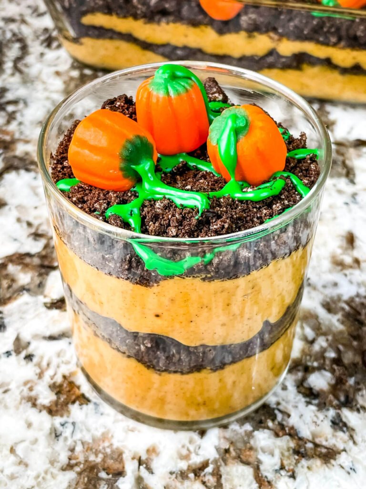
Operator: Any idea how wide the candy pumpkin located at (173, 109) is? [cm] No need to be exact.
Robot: I'd estimate 2 centimeters.
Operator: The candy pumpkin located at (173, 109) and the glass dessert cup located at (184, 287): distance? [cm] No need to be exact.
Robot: Estimated: 6 centimeters.
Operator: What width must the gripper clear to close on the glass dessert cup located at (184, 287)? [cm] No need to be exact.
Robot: About 7 centimeters across.
